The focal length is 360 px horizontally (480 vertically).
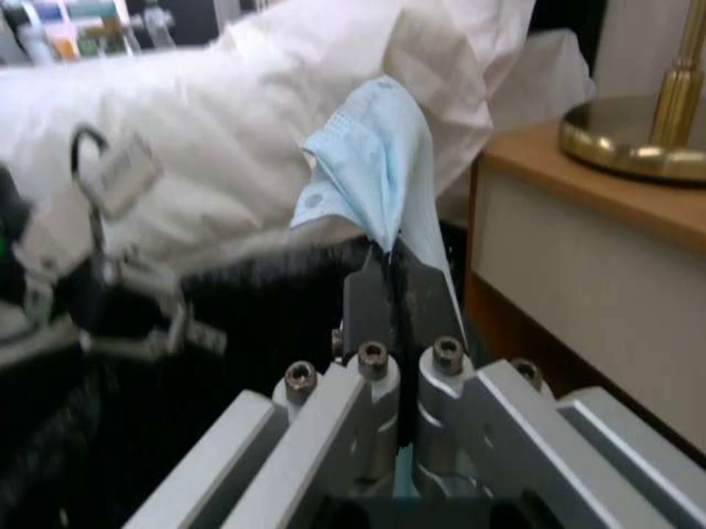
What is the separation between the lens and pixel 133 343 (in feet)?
0.77

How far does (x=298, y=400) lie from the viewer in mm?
86

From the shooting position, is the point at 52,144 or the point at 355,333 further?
the point at 52,144

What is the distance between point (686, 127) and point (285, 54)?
18.60 inches

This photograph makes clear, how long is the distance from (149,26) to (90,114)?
118.08 inches

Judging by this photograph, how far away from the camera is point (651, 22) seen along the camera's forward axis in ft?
2.13

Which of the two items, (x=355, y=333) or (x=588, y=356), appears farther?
(x=588, y=356)

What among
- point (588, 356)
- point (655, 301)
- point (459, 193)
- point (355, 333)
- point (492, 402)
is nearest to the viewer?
point (492, 402)

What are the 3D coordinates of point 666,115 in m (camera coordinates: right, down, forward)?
(0.357, -0.130, 0.413)

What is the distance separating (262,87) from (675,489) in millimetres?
492

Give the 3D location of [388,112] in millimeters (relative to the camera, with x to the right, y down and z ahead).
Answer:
(13, -46, 143)

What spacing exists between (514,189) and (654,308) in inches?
7.32

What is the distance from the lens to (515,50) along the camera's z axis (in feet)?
2.01

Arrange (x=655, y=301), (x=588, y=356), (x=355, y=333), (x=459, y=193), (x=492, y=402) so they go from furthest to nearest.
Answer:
1. (x=459, y=193)
2. (x=588, y=356)
3. (x=655, y=301)
4. (x=355, y=333)
5. (x=492, y=402)

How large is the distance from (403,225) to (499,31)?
60.0 centimetres

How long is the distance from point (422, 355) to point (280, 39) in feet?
1.57

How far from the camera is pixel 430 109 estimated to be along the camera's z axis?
0.46m

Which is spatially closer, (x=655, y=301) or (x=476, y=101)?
(x=655, y=301)

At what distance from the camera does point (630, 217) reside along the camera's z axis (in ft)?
1.12

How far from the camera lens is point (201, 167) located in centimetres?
42.9

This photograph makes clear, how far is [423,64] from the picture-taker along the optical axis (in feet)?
1.40

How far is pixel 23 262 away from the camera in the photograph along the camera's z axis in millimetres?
206

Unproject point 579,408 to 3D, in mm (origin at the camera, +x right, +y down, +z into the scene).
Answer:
(47, 22, 76)
